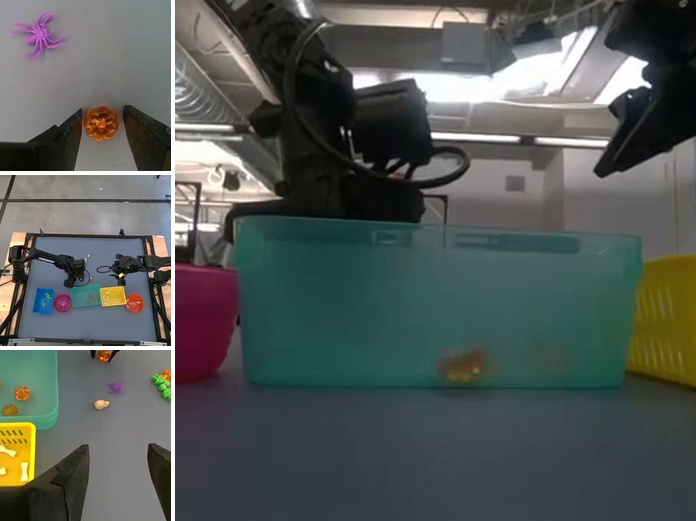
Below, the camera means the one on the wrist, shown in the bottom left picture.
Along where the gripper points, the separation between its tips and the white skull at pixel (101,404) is 17.4 centimeters.
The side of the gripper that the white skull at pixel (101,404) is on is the left.
